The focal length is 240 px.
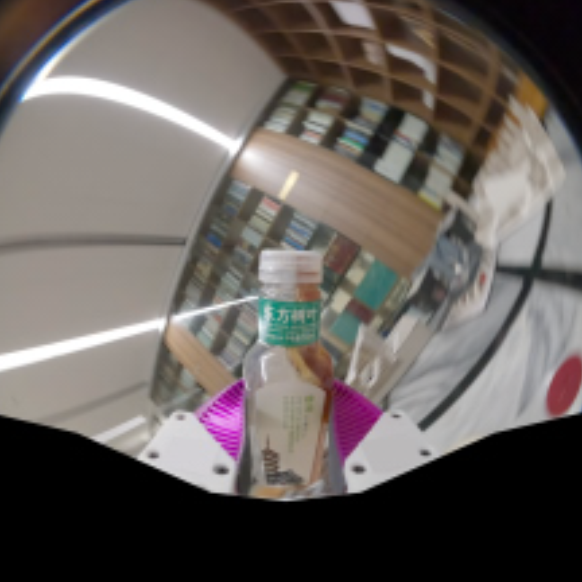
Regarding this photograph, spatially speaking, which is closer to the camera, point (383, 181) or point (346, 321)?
point (383, 181)

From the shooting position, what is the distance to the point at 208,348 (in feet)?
10.473

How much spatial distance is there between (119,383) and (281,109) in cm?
541.8

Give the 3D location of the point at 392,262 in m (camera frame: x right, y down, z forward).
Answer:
(0.960, -0.266, 2.086)

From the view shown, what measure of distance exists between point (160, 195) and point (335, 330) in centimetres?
250.8

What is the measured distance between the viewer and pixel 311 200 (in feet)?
7.675

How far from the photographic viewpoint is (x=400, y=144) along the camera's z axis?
1.883 meters

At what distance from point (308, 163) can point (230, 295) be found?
6.034 feet

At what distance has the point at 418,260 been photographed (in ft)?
6.443

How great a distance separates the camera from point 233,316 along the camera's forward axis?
2934mm

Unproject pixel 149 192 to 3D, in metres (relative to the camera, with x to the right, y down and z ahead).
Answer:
(-1.588, -1.105, 2.129)

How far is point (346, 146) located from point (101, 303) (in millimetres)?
3524

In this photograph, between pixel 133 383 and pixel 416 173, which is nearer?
pixel 416 173

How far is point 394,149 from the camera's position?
191.9 cm

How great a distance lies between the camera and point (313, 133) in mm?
2197

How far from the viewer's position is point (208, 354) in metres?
3.210

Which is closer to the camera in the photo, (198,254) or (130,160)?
(130,160)

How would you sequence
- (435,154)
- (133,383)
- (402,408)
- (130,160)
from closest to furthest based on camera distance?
(402,408)
(130,160)
(435,154)
(133,383)

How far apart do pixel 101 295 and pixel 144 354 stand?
6.174 feet

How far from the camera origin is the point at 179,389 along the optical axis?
3787mm

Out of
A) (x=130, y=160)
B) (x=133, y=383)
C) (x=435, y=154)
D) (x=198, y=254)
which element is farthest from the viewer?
(x=133, y=383)

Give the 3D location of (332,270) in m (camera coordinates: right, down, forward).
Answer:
(0.423, -0.204, 2.359)

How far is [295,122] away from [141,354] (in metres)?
4.492
